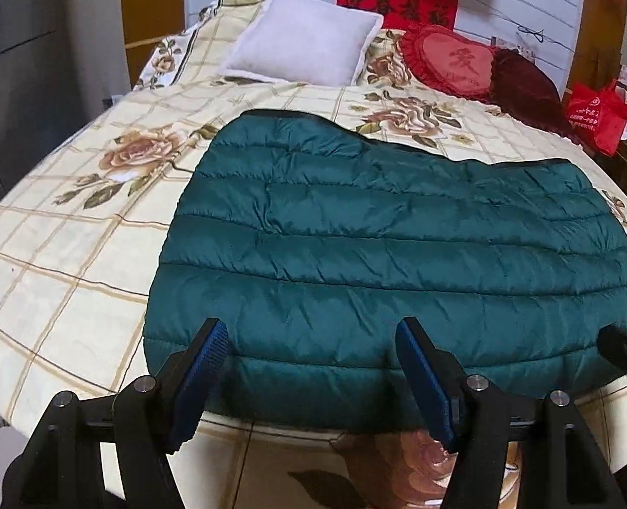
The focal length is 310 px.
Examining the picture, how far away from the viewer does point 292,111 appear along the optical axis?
0.264 meters

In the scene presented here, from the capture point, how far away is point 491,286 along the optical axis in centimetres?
16.4

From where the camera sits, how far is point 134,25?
901 mm

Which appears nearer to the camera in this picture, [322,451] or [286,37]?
[322,451]

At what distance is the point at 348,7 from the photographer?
0.900 meters

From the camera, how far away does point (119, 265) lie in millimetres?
270

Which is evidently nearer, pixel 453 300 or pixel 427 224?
pixel 453 300

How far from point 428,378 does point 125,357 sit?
22.8 cm

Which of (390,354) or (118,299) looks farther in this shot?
(118,299)

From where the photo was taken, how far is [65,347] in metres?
0.198

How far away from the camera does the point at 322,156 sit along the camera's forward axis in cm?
23.7

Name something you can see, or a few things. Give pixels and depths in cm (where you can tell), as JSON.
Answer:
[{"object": "floral bed", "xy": [48, 267]}, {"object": "dark red cushion", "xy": [529, 90], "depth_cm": 89.1}, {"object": "red bag", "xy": [599, 113]}, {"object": "red heart cushion", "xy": [452, 57], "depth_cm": 89.4}, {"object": "white pillow", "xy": [303, 41], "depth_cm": 71.8}]

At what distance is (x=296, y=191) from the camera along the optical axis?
0.209 metres

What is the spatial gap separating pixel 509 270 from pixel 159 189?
39.7 cm

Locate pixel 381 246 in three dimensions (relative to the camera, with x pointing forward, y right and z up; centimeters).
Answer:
(18.0, 4.1, 0.4)

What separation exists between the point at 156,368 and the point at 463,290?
0.607 ft

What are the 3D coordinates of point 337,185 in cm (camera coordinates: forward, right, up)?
(21.4, 1.7, 4.9)

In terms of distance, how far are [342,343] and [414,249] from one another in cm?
7.4
